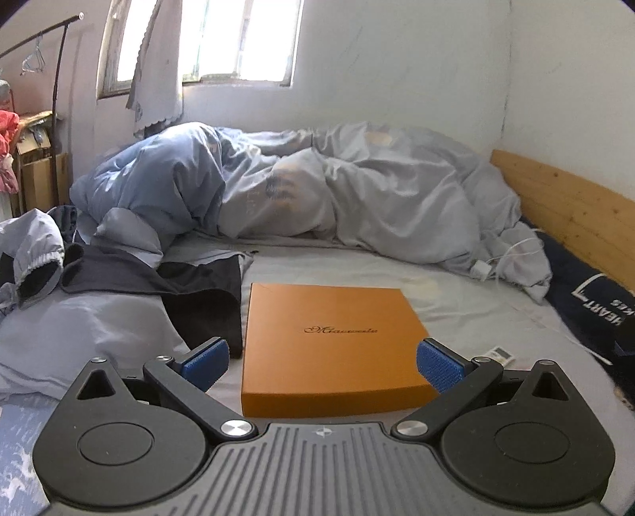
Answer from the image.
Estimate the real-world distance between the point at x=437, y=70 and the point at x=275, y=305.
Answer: 51.4 in.
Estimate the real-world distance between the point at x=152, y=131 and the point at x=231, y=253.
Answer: 29.2 in.
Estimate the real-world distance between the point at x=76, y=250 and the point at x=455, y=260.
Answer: 34.7 in.
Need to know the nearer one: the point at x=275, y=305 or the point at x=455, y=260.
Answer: The point at x=275, y=305.
